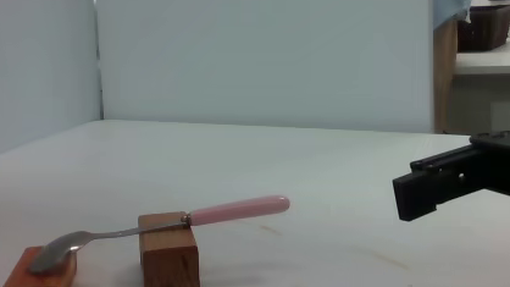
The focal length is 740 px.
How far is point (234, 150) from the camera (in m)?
0.735
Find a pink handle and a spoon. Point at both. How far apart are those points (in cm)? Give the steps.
Pink handle: at (270, 205), depth ≈ 42.6 cm
Spoon: at (55, 252), depth ≈ 41.8 cm
Gap across the image ≈ 12.3 cm
Depth gap = 42.6 - 41.8 = 0.8 cm
Distance = √(gap across the image² + depth gap²) = √(12.3² + 0.8²) = 12.3 cm
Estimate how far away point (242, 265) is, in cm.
44.3
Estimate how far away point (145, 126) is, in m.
0.884
